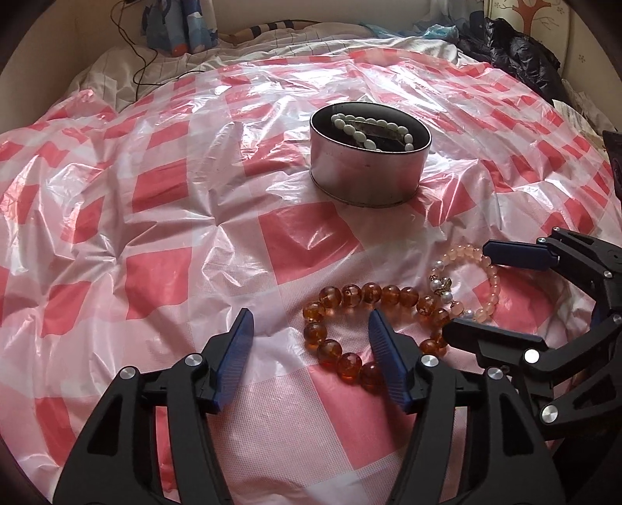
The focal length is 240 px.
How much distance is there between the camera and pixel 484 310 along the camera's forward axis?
0.113m

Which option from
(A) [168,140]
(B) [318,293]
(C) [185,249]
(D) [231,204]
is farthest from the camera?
(A) [168,140]

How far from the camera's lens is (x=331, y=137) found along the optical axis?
0.595ft

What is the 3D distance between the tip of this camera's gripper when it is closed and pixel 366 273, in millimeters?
41

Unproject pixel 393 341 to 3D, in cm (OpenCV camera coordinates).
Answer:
(3.4, 3.5, 8.7)

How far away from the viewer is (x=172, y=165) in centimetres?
19.9

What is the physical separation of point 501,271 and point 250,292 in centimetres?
16.8

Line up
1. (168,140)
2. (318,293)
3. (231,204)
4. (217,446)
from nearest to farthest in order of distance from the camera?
(217,446) → (318,293) → (231,204) → (168,140)

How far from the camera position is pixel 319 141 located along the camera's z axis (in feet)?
0.508

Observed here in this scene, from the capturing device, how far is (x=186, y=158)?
0.204 metres

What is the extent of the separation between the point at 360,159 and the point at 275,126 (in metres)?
0.142

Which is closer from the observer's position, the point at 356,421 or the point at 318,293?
the point at 356,421

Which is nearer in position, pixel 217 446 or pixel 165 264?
pixel 217 446

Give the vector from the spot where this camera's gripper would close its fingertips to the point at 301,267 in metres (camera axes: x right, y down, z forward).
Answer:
(-0.004, -0.026, 0.011)

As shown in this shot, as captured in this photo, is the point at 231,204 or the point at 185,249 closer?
the point at 185,249

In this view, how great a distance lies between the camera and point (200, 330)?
4.17 inches

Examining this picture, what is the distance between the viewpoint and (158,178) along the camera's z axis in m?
0.188

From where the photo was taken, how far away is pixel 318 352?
101 mm

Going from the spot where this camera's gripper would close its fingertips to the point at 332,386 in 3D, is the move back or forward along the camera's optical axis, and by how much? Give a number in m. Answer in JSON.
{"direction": "back", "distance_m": 0.039}

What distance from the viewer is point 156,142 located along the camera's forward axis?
22.6 cm

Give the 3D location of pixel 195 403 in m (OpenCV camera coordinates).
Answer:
(-0.033, 0.044, 0.054)

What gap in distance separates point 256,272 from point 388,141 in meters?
0.143

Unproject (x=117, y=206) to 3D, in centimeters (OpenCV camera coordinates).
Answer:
(-18.3, -4.4, 17.2)

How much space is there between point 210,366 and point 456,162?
246mm

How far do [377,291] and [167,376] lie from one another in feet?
0.352

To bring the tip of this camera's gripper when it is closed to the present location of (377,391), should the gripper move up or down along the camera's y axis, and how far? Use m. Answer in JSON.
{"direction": "down", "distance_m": 0.026}

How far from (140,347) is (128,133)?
1.060 feet
